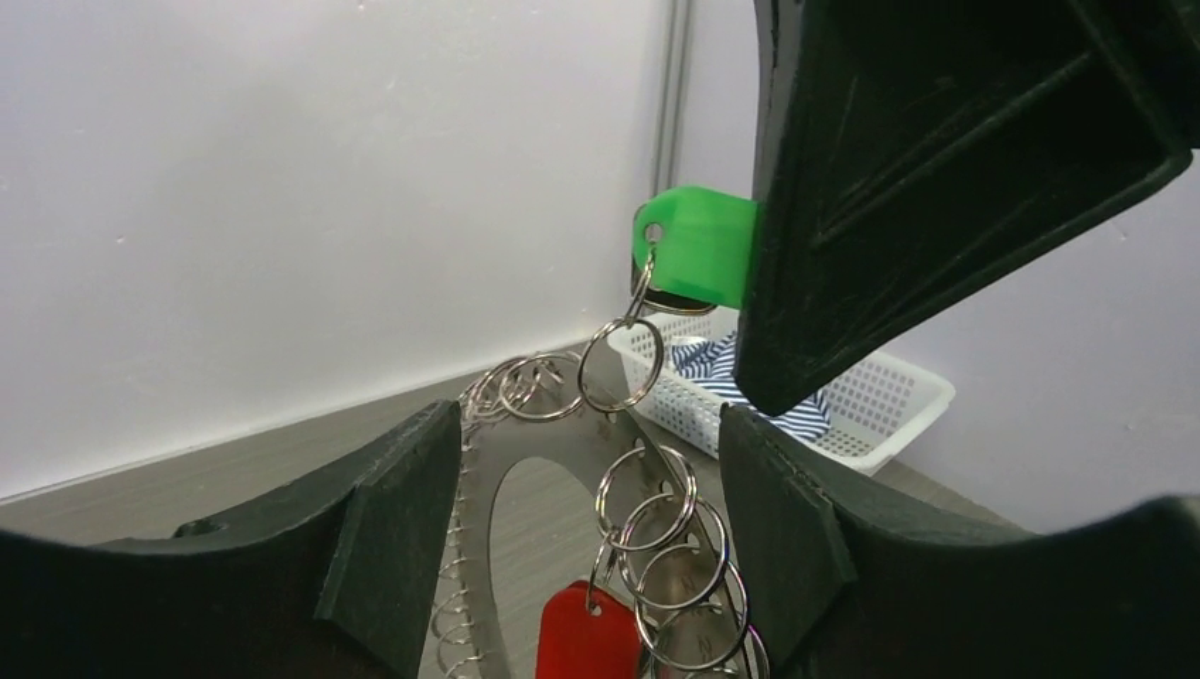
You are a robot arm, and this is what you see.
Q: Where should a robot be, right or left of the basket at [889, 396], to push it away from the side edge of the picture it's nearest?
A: right
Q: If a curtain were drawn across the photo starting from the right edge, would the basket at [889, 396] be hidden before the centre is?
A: yes
